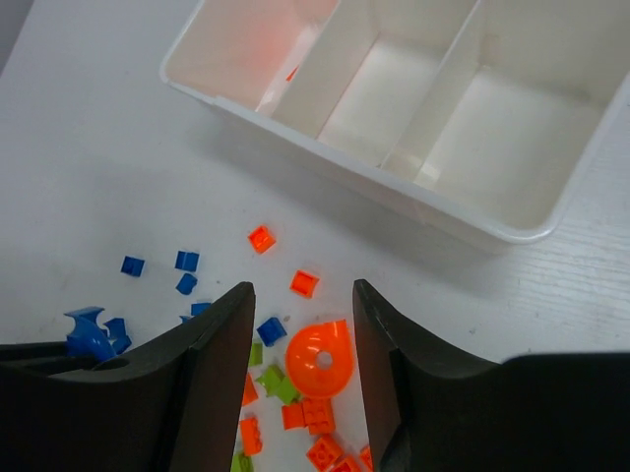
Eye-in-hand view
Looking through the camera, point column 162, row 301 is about 33.8 cm away.
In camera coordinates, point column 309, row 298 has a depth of 28.5 cm.
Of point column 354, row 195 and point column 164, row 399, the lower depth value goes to point column 164, row 399.
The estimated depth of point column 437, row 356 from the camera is 7.6 cm.
